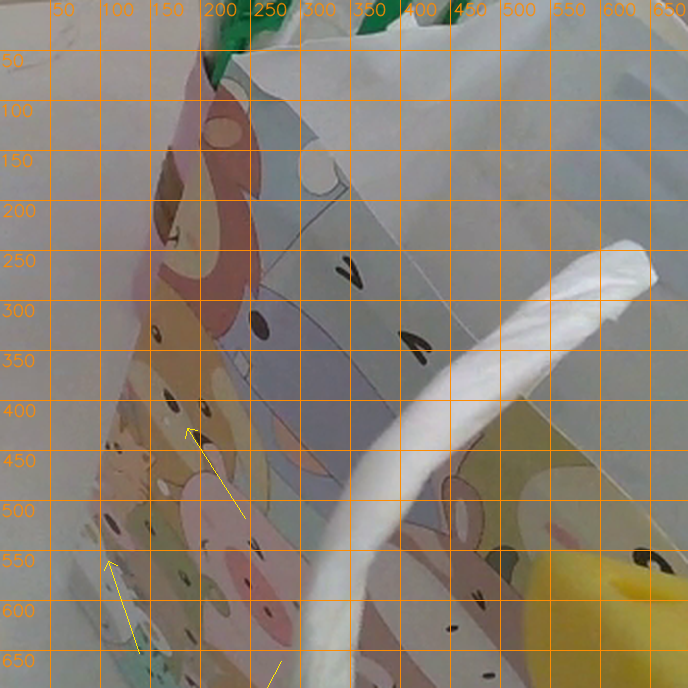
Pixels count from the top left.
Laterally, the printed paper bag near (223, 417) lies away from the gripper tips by 0.7 centimeters to the left.
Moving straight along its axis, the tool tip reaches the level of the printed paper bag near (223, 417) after 8.0 centimeters.
